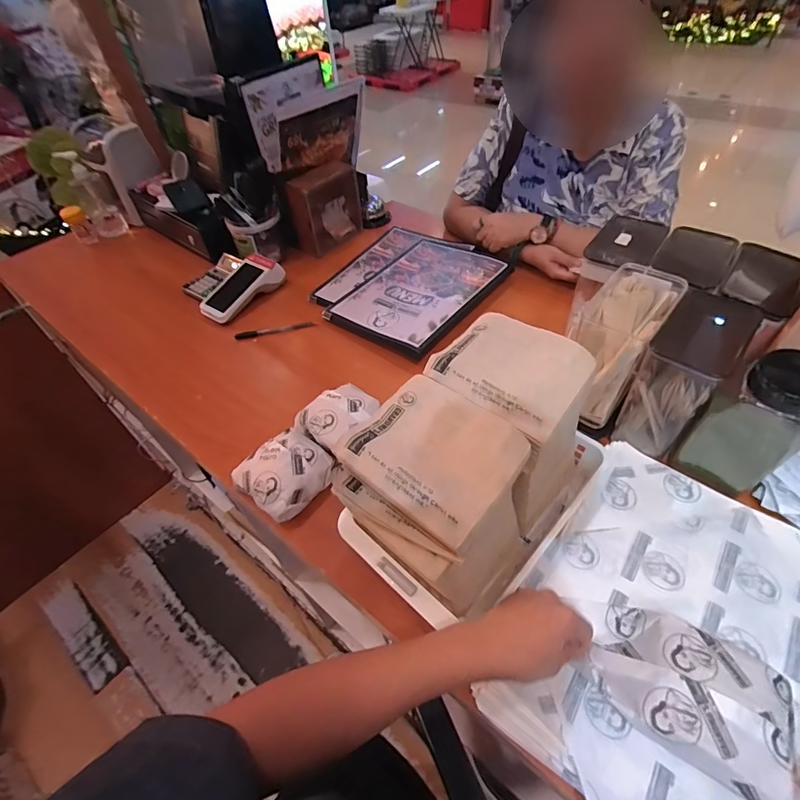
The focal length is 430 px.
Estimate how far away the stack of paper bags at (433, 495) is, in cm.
45.4
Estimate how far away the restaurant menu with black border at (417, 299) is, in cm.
83.0
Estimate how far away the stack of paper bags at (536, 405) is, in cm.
51.0
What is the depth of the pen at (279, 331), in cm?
81.0
